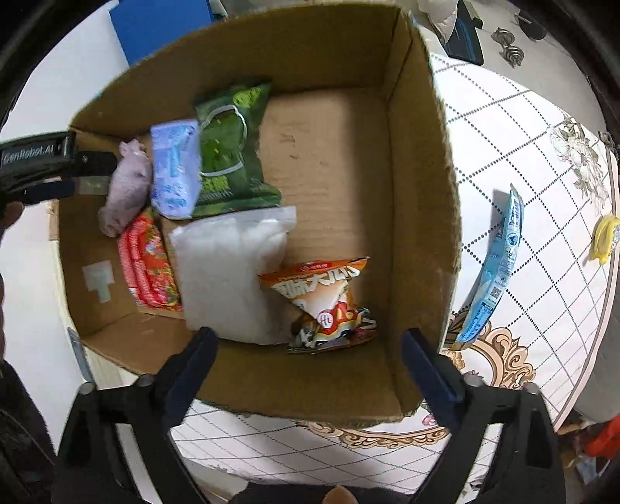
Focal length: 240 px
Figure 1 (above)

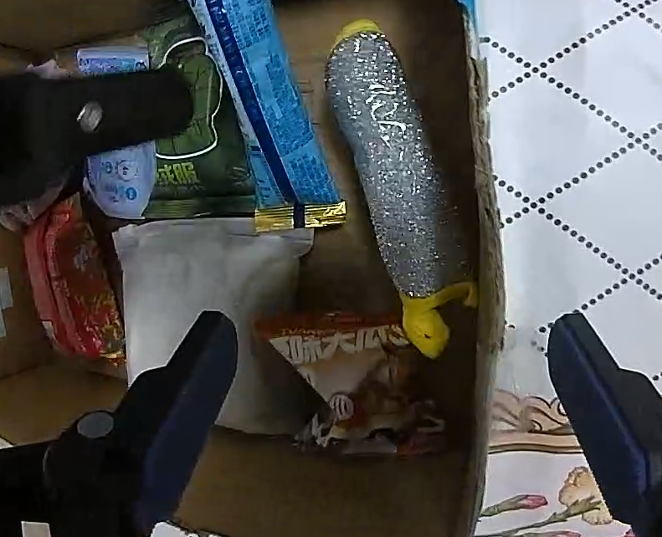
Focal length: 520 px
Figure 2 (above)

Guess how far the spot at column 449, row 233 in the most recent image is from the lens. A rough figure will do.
21 cm from the camera.
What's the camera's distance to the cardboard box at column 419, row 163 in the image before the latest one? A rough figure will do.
It's 12 cm away.
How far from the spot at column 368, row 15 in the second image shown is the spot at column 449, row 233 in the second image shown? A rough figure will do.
About 12 cm, straight-line.
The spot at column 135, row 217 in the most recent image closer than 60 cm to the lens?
yes
